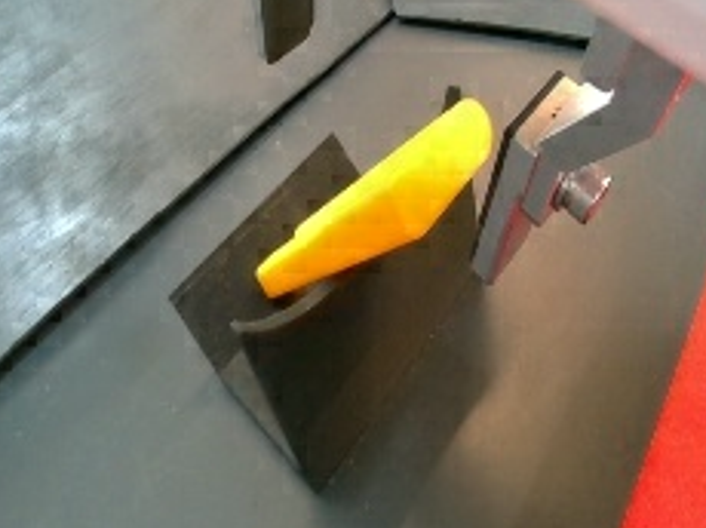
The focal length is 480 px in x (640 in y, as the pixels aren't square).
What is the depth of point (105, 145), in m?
0.364
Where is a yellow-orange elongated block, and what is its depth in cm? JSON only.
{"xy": [403, 194], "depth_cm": 13.2}
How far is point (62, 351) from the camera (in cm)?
31.1
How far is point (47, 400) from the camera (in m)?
0.286
